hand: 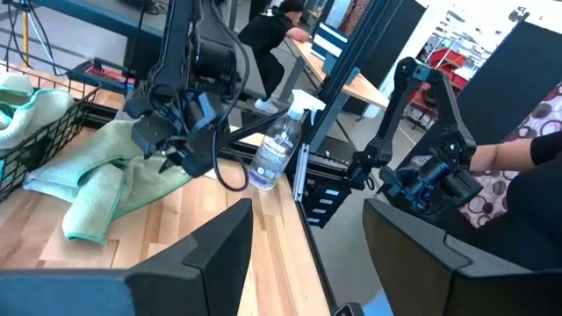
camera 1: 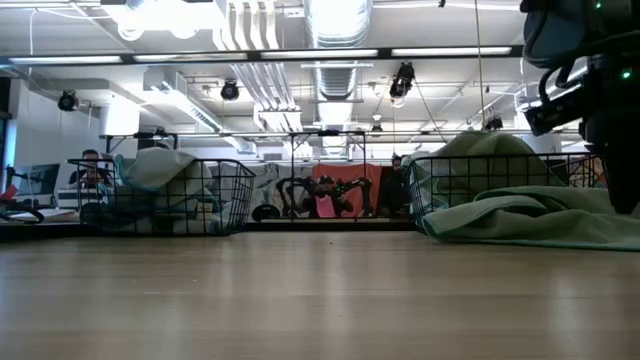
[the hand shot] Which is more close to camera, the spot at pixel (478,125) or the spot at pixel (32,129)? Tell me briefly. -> The spot at pixel (32,129).
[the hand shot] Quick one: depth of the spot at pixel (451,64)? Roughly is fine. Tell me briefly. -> It's about 429 cm away.
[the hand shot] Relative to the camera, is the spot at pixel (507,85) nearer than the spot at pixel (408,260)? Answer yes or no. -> no
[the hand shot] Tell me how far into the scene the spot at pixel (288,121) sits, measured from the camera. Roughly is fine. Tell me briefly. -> It's roughly 65 cm from the lens.
